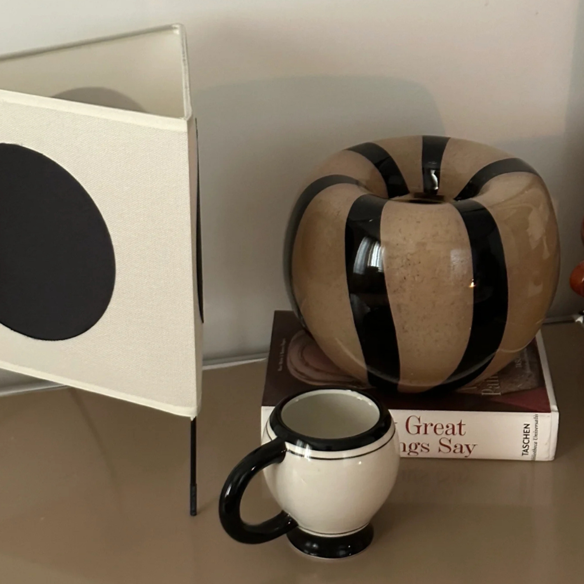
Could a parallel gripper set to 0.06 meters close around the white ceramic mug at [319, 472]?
no
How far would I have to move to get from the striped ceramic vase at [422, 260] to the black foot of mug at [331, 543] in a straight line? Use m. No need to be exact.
0.19
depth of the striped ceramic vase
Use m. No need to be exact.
0.74
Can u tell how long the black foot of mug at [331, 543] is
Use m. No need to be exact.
0.05
